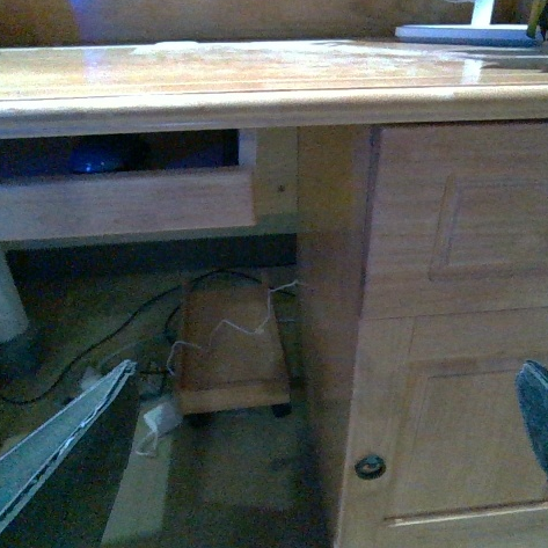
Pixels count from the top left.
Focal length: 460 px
Measured at the fingertips, my distance to the dim bluish hump at pixel 99,161 is 13 in.
